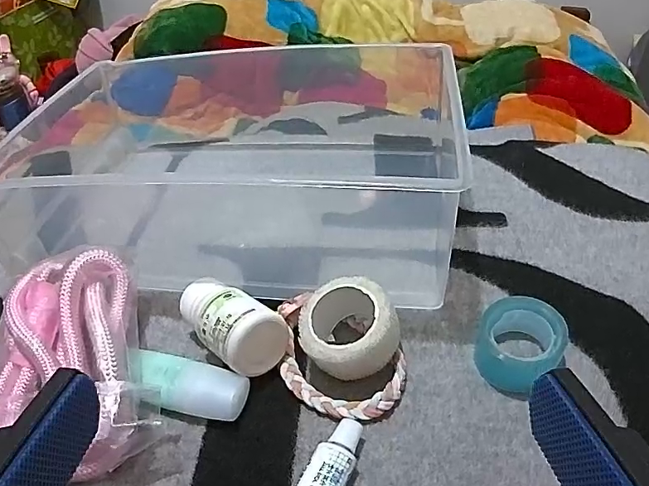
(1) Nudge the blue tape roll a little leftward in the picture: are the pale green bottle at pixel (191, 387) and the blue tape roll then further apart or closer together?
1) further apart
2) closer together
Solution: 2)
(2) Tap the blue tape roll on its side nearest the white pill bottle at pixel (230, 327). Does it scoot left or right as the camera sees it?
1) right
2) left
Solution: 1)
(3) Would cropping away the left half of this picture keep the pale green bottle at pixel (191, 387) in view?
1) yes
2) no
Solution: 2)
